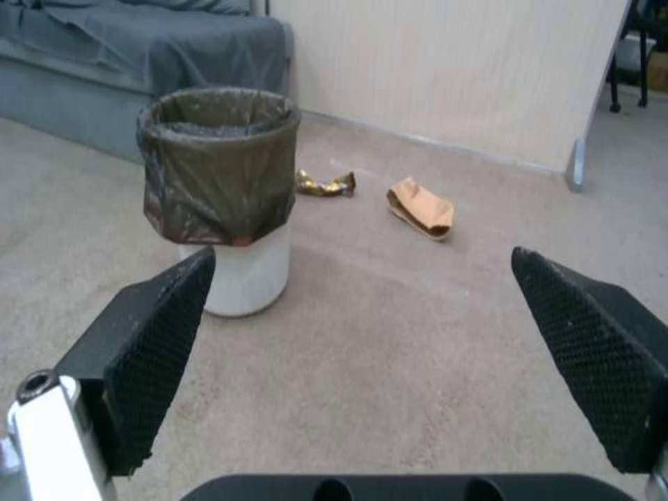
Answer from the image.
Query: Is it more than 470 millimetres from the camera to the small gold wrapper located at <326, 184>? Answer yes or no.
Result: Yes.
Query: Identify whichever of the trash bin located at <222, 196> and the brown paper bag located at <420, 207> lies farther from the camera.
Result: The brown paper bag.
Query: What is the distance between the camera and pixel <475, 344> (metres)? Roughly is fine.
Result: About 0.57 metres.
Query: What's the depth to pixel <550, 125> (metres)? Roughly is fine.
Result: About 1.28 metres.
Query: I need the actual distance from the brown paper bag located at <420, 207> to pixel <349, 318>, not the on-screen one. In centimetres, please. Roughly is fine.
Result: About 41 centimetres.
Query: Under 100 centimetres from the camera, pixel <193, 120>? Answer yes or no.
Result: Yes.
